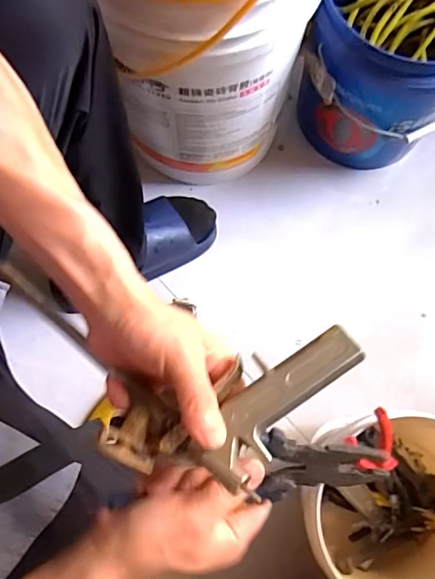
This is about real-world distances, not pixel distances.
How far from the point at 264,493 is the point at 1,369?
28.5cm

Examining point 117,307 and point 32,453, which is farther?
point 32,453

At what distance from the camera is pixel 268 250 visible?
2.796 ft

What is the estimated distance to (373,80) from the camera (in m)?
0.664

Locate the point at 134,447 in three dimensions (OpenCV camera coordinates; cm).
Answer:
(-5.6, 11.0, 31.7)

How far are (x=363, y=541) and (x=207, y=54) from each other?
2.124 feet

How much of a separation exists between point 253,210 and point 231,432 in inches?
24.16

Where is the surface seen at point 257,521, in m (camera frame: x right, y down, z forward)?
(0.029, 0.173, 0.335)

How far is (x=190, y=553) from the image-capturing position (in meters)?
0.298

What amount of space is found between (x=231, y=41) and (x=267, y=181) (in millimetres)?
360

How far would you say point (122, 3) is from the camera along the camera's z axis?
1.681 ft

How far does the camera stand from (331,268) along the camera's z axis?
838 millimetres

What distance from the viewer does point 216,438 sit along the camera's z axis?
296 mm

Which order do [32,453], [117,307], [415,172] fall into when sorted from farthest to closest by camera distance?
1. [415,172]
2. [32,453]
3. [117,307]

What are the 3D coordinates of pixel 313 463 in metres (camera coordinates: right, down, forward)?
(0.070, 0.130, 0.337)

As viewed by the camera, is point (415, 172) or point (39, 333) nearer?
point (39, 333)

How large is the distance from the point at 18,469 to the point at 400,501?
0.479m

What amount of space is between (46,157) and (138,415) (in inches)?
7.27

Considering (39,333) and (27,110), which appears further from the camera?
(39,333)

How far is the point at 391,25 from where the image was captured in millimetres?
702

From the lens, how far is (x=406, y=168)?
87.9cm

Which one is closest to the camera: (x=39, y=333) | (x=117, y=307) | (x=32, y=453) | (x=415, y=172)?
(x=117, y=307)

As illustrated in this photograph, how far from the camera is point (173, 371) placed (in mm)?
304
